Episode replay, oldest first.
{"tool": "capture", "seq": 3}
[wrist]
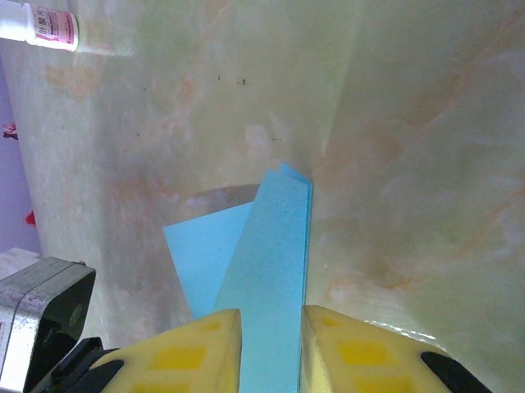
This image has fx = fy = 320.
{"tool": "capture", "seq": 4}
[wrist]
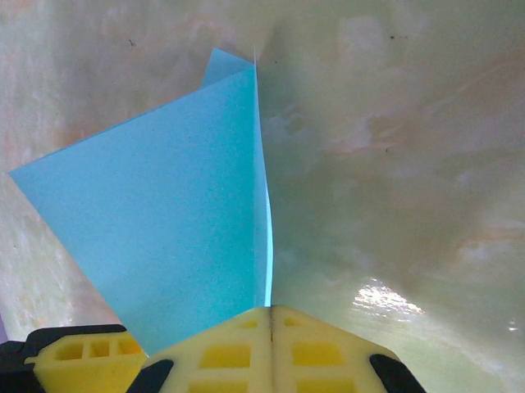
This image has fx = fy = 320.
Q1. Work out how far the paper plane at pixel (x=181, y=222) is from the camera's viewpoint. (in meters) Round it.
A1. Close to 0.10 metres.

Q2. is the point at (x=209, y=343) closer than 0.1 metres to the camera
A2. Yes.

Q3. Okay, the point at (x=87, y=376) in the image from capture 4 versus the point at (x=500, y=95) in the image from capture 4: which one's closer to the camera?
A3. The point at (x=500, y=95) in the image from capture 4 sits closer.

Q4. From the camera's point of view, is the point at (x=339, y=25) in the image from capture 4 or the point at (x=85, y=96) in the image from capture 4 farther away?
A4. That would be the point at (x=85, y=96) in the image from capture 4.

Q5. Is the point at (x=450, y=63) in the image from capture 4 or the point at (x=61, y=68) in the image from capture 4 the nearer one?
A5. Pretty sure it's the point at (x=450, y=63) in the image from capture 4.

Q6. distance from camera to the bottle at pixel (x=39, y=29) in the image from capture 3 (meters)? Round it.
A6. The bottle at pixel (x=39, y=29) in the image from capture 3 sits about 0.24 metres away.

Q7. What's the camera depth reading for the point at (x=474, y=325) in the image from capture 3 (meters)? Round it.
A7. The camera is 0.08 metres from the point at (x=474, y=325) in the image from capture 3.

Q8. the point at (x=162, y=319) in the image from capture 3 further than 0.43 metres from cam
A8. No.

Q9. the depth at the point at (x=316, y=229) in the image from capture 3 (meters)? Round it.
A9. Its depth is about 0.11 metres.

